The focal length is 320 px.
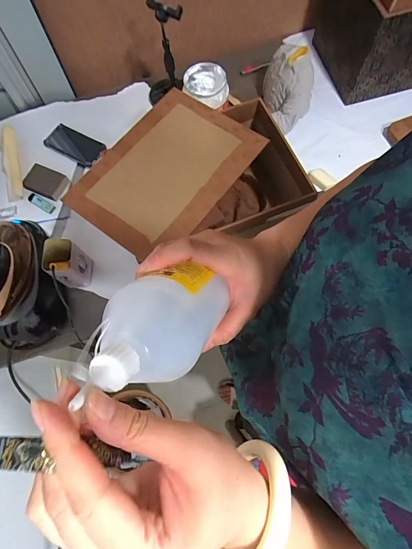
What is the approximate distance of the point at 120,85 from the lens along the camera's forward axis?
1085 millimetres

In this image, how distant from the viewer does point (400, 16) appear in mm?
711

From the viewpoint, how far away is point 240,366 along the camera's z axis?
33.8 centimetres

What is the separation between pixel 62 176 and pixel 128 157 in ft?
1.041

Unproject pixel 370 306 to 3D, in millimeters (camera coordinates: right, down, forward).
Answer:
(106, 21, 207)

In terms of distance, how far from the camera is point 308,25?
106.8 cm

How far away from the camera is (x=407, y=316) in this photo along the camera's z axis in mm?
190

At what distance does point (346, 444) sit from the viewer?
0.194 metres

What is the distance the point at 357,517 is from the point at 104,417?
155 mm

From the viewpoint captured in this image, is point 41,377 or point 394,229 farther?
point 41,377

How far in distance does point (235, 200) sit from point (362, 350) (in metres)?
0.619

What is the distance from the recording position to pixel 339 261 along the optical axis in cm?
24.0

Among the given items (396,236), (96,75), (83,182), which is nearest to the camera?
(396,236)

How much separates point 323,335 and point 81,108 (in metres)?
1.053

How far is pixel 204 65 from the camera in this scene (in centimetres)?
78.8

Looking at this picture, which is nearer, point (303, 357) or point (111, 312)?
point (111, 312)

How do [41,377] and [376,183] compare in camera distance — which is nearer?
[376,183]

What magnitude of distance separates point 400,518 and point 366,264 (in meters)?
0.146

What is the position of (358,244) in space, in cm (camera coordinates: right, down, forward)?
(11.1, -2.2, 23.3)

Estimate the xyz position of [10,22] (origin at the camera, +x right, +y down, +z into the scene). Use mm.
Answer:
(-435, -563, 715)

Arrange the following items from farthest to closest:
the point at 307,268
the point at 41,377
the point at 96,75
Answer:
the point at 96,75, the point at 41,377, the point at 307,268

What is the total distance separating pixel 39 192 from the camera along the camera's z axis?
83.4 cm

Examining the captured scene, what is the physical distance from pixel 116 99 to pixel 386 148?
80.0 cm
